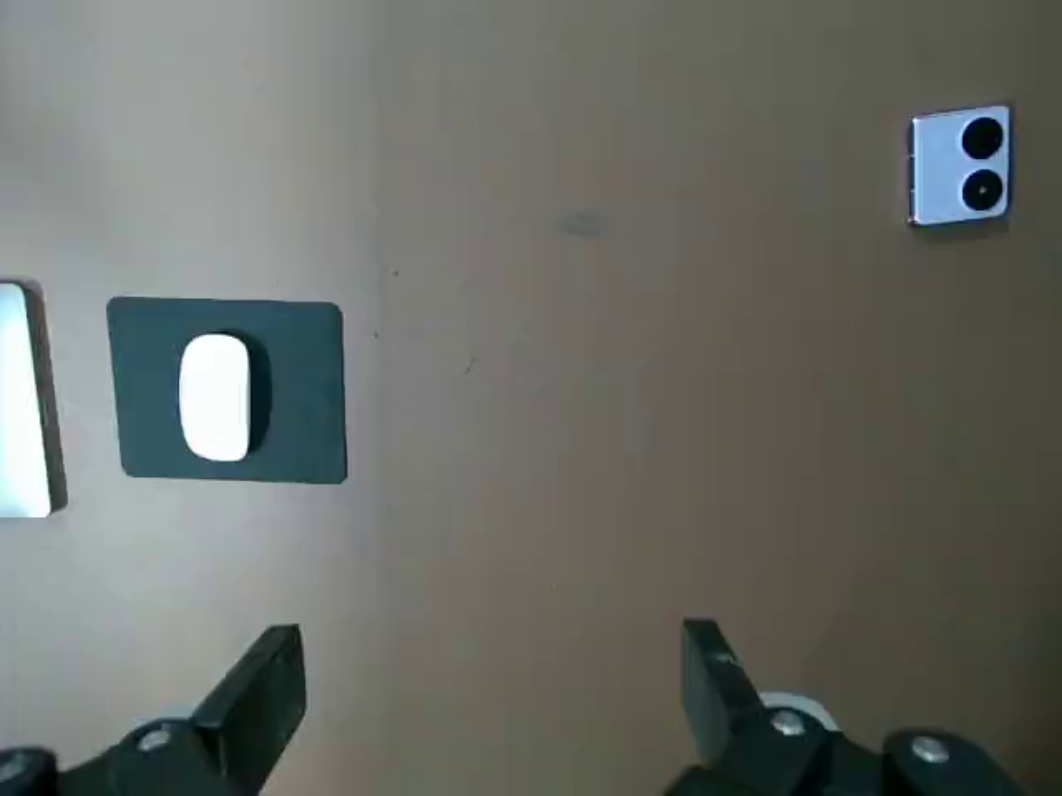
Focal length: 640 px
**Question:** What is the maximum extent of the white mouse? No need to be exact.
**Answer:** 111 mm

